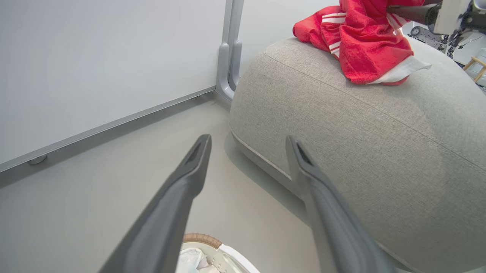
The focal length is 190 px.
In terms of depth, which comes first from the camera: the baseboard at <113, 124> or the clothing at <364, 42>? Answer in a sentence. The clothing sits closer.
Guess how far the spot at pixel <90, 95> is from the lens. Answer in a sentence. The camera is 40.6 centimetres from the spot at pixel <90, 95>.
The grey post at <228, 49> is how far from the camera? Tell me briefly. Close to 63.2 centimetres.
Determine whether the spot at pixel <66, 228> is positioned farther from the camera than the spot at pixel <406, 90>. yes
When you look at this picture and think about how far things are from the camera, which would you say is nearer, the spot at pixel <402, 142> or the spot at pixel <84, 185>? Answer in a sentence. Pretty sure it's the spot at pixel <402, 142>.
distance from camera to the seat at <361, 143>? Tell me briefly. 29.2 centimetres or so.
